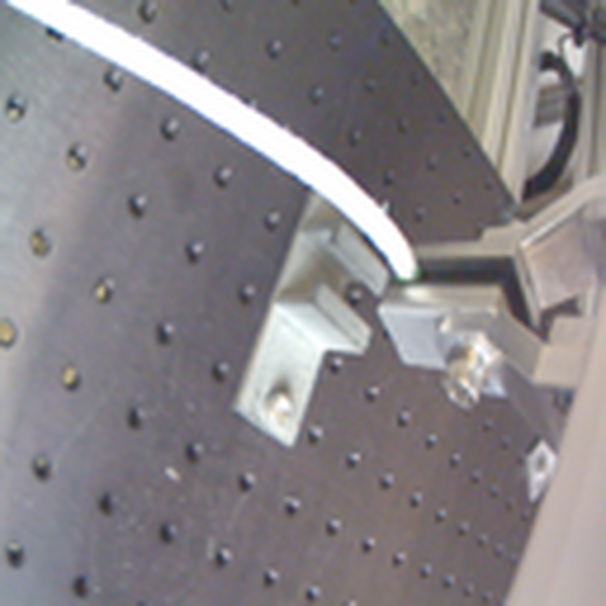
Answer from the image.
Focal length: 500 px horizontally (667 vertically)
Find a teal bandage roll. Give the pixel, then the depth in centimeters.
There isn't a teal bandage roll in this view.
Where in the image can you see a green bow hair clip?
I don't see a green bow hair clip.
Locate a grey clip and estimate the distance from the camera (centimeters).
(305, 338), 20.6 cm
